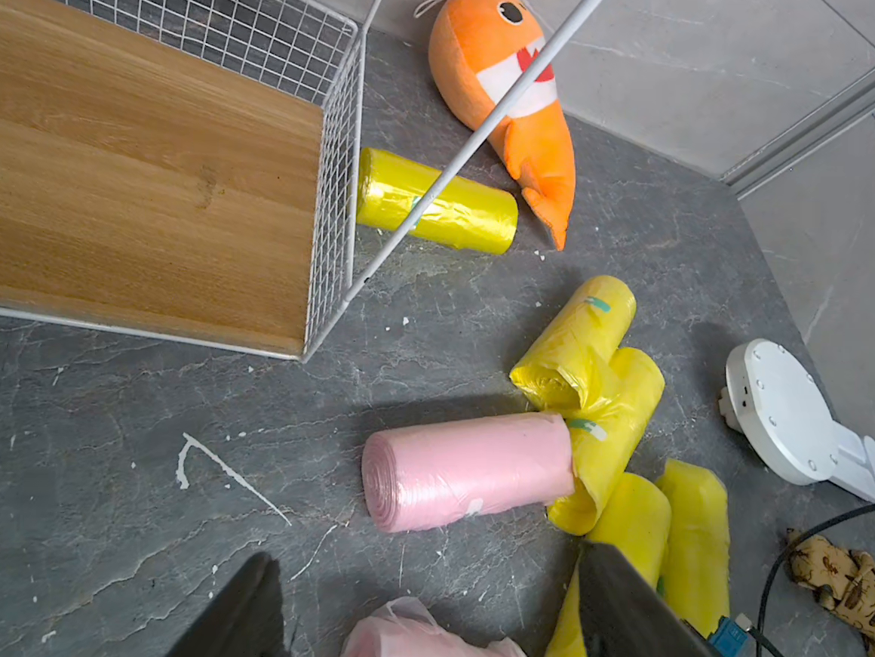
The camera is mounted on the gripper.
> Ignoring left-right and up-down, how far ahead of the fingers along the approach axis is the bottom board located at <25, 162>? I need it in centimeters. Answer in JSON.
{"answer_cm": 20.1}
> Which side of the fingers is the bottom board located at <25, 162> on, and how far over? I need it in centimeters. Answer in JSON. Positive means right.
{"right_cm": -21.2}
